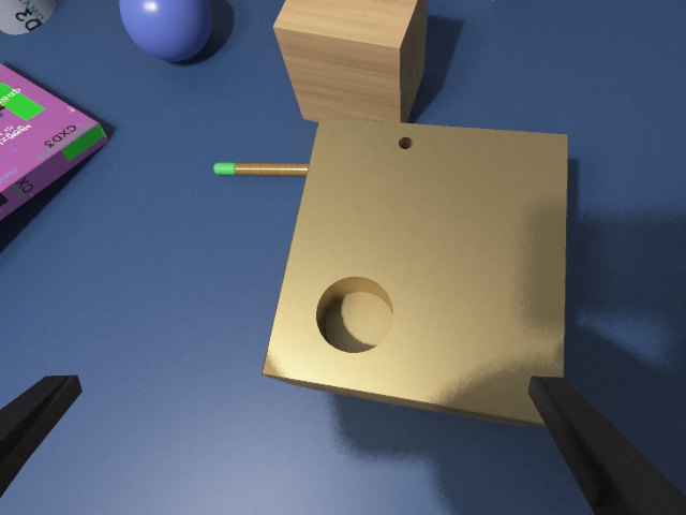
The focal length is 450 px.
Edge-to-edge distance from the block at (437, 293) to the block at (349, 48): 1.4 in
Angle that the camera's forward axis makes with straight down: 21°
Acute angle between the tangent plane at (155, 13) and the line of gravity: 41°
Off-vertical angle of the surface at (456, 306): 90°
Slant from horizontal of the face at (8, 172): 14°
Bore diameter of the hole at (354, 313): 1.2 in
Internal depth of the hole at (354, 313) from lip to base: 0.9 in
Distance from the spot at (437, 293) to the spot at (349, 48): 5.1 in
